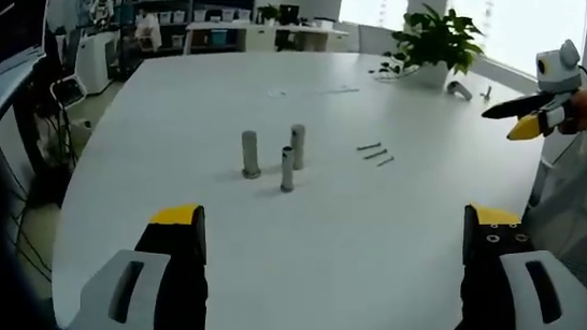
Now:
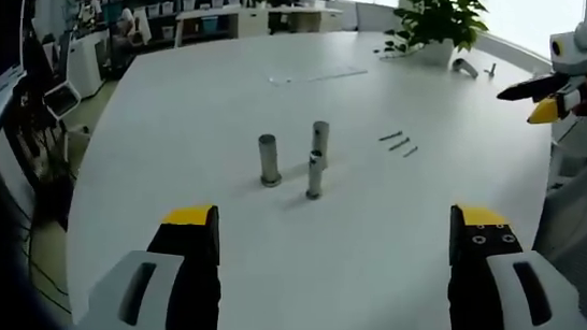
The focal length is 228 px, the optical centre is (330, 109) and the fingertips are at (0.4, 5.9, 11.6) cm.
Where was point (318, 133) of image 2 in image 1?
[295, 135]
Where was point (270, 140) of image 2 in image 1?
[251, 136]
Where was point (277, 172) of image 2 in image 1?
[257, 166]
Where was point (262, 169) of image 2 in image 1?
[244, 163]
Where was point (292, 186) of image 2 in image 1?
[270, 180]
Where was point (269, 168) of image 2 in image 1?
[250, 162]
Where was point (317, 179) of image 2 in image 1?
[289, 175]
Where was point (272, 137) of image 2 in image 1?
[253, 133]
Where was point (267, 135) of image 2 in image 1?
[249, 132]
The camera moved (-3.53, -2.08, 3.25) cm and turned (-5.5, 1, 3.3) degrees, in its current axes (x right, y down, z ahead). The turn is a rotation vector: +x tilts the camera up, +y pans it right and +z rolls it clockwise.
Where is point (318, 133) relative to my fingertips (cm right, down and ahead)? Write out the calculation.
Same point in image 1: (295, 135)
Lens distortion: small
Corrected for the turn = (295, 135) rotated by (5.5, -1, -3.3) degrees = (292, 115)
Shift in x = 292 - 318 = -26 px
Pixels from centre = 292 - 330 = -38 px
Depth = (focal length * move right - pixels from centre * move ahead) / shift = (228 * (-3.53) - (-38) * 3.25) / (-26) = (-804.84 - (-123.5)) / (-26) = -681.34 / (-26) = 26.2 cm
Right of the camera = (x - centre x) * depth / focal length = (318 - 330) * 26.2 / 228 = -1.4 cm
Down from the camera = (y - centre y) * depth / focal length = (133 - 109) * 26.2 / 228 = 2.8 cm
From the fingertips = (right, down, depth) - fingertips = (-1.4, 2.8, 26.2) - (0.4, 5.9, 11.6) = (-1.8, -3.1, 14.6) cm
Is that point where the fingertips would close? no
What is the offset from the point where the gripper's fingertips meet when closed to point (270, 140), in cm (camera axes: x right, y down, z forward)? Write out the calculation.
Same point in image 1: (251, 136)
Lens distortion: small
Corrected for the turn = (251, 136) rotated by (5.5, -1, -3.3) degrees = (248, 119)
Shift in x = 248 - 270 = -22 px
Pixels from centre = 248 - 330 = -82 px
Depth = (focal length * move right - pixels from centre * move ahead) / shift = (228 * (-3.53) - (-82) * 3.25) / (-22) = (-804.84 - (-266.5)) / (-22) = -538.34 / (-22) = 24.5 cm
Right of the camera ≈ -6.6 cm
Down from the camera ≈ 3.4 cm
From the fingertips = (right, down, depth) - fingertips = (-6.6, 3.4, 24.5) - (0.4, 5.9, 11.6) = (-7.0, -2.5, 12.9) cm
Is that point where the fingertips would close? no
